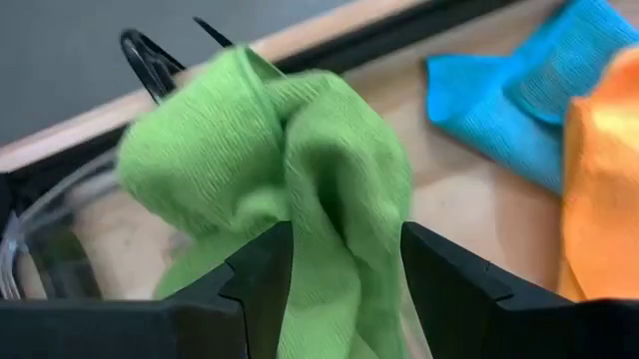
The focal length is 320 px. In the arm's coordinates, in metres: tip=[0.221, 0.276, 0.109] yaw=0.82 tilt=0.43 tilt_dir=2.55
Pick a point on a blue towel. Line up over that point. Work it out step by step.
Blue towel: pixel (497, 98)
Where the gripper would land: (350, 231)
Offset right in the picture ≈ 0.098 m
Offset up in the picture ≈ 0.082 m
Picture right, in the arm's axes = (cos(yaw), sin(yaw)) = (cos(0.82), sin(0.82)) = (0.682, 0.731)
Picture up, in the arm's axes = (-sin(yaw), cos(yaw)) = (-0.731, 0.682)
Move = offset right · picture right + offset up · picture up = 0.098 · (0.682, 0.731) + 0.082 · (-0.731, 0.682) = (0.007, 0.128) m
New position = tip + move = (0.221, 0.276) + (0.007, 0.128) = (0.228, 0.404) m
Length of the move = √(0.007² + 0.128²) = 0.128 m
Lined up already (within 0.02 m)? 0.128 ≥ 0.02, so no
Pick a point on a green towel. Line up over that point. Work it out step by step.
Green towel: pixel (265, 149)
Where the gripper would land: (350, 231)
Offset right in the picture ≈ -0.036 m
Offset up in the picture ≈ 0.035 m
Picture right, in the arm's axes = (cos(yaw), sin(yaw)) = (cos(0.82), sin(0.82)) = (0.682, 0.731)
Picture up, in the arm's axes = (-sin(yaw), cos(yaw)) = (-0.731, 0.682)
Move = offset right · picture right + offset up · picture up = -0.036 · (0.682, 0.731) + 0.035 · (-0.731, 0.682) = (-0.050, -0.002) m
New position = tip + move = (0.221, 0.276) + (-0.050, -0.002) = (0.171, 0.274) m
Length of the move = √((-0.050)² + (-0.002)²) = 0.050 m
Lined up already (within 0.02 m)? 0.050 ≥ 0.02, so no
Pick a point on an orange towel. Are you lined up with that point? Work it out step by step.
Orange towel: pixel (600, 265)
Where the gripper would land: (350, 231)
Offset right in the picture ≈ 0.139 m
Offset up in the picture ≈ -0.022 m
Picture right, in the arm's axes = (cos(yaw), sin(yaw)) = (cos(0.82), sin(0.82)) = (0.682, 0.731)
Picture up, in the arm's axes = (-sin(yaw), cos(yaw)) = (-0.731, 0.682)
Move = offset right · picture right + offset up · picture up = 0.139 · (0.682, 0.731) + (-0.022) · (-0.731, 0.682) = (0.111, 0.087) m
New position = tip + move = (0.221, 0.276) + (0.111, 0.087) = (0.332, 0.363) m
Length of the move = √(0.111² + 0.087²) = 0.141 m
Lined up (within 0.02 m)? 0.141 ≥ 0.02, so no
